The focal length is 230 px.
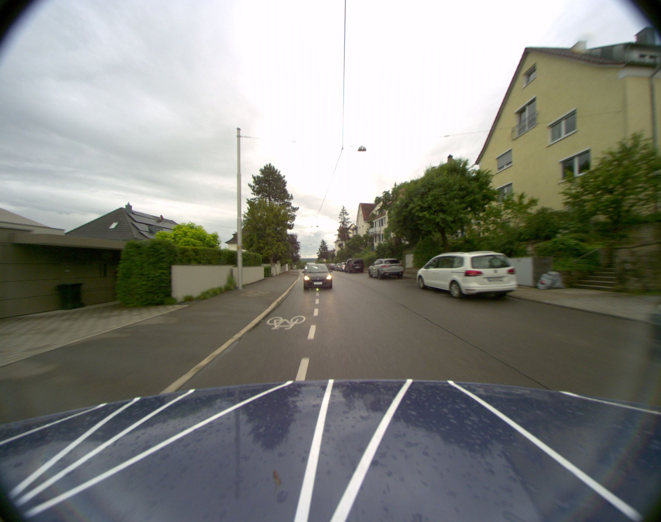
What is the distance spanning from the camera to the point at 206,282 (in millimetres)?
10599

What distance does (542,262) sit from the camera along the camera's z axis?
31.7ft

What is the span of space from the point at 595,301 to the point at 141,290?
14585mm

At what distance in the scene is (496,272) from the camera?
7.67 m

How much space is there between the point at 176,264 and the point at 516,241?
1604cm

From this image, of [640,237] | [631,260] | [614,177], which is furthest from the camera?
[614,177]

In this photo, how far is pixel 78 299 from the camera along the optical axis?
8.15 meters

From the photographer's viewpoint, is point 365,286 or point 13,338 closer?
point 13,338

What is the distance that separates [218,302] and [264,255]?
20.8 m

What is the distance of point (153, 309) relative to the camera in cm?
792

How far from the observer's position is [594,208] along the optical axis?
10646mm

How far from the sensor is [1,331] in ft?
19.1

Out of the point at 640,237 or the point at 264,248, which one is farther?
the point at 264,248

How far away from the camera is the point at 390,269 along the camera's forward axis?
1791 cm

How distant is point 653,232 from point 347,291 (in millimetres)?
12836

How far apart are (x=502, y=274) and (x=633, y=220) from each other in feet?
25.7

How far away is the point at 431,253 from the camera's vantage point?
19.6 m

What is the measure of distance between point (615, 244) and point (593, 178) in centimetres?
342

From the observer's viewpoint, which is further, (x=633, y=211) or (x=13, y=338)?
(x=633, y=211)

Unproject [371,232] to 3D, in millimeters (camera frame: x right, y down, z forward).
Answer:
(8197, -6441, 48154)

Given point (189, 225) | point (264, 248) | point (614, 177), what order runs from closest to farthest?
point (614, 177) → point (189, 225) → point (264, 248)

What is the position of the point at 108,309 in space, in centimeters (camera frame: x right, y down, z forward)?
(-839, 171, 872)

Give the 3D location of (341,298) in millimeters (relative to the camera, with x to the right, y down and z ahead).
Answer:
(411, 1512, 10069)
